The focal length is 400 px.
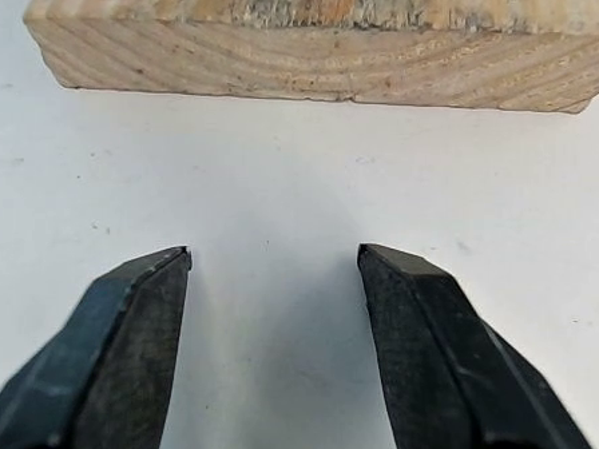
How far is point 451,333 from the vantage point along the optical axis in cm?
6.2

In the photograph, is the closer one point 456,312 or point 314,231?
point 456,312

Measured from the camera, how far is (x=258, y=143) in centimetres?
12.3

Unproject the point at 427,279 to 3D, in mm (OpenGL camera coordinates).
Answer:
(22, -10, -73)

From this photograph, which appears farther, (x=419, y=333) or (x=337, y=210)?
(x=337, y=210)

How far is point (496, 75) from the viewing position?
11.8 cm

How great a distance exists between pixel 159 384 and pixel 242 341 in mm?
25

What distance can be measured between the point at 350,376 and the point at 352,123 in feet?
0.239

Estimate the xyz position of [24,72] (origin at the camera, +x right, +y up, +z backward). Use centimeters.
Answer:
(-9.6, 5.3, -13.8)

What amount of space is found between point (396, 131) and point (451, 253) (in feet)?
0.131

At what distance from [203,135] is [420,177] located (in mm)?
65

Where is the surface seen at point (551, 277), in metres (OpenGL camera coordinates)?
(0.061, -0.013, -0.104)

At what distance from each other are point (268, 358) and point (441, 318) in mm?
45

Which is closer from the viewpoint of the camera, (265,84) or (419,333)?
(419,333)

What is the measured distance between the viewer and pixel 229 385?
0.091m

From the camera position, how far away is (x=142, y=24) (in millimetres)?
115

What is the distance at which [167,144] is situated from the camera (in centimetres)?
12.4

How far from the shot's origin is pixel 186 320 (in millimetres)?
98

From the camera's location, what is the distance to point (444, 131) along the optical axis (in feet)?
0.404

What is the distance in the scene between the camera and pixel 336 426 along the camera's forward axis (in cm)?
8.7

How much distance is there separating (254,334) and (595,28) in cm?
11.1
